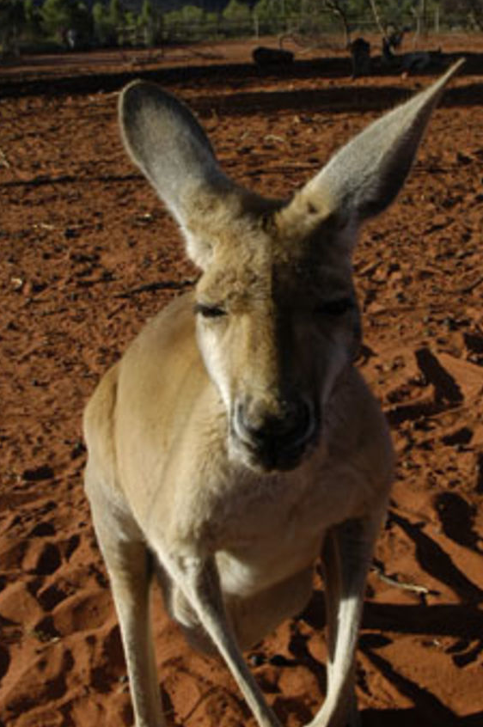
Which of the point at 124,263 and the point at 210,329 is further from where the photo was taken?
the point at 124,263

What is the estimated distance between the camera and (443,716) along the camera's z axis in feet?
8.54

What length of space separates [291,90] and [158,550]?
1323cm

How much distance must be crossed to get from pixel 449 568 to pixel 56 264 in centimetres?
414

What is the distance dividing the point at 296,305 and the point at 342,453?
0.42 metres

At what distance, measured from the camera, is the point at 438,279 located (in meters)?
5.51

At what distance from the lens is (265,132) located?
10583mm

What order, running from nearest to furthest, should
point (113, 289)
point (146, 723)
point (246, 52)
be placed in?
1. point (146, 723)
2. point (113, 289)
3. point (246, 52)

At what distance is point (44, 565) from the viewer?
3.36 metres

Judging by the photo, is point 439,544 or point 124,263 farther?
point 124,263

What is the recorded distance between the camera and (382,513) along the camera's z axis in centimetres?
229

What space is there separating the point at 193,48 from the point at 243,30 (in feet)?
26.8

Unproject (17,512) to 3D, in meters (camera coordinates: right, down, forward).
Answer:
(-0.86, 0.57, 3.68)

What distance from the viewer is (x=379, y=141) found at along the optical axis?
212 centimetres

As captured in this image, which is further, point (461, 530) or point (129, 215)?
point (129, 215)

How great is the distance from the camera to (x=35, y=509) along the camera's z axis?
3695 mm

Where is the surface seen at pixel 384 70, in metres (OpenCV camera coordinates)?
(2.53, -5.17, 16.71)

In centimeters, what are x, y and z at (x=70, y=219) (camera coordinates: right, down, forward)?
(-136, -115, 763)

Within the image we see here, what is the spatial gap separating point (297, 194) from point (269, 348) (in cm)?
53

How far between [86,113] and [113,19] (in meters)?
29.3

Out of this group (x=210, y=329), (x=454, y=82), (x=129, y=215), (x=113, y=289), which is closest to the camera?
(x=210, y=329)

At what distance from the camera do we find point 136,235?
6.94 meters

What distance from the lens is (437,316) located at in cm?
500
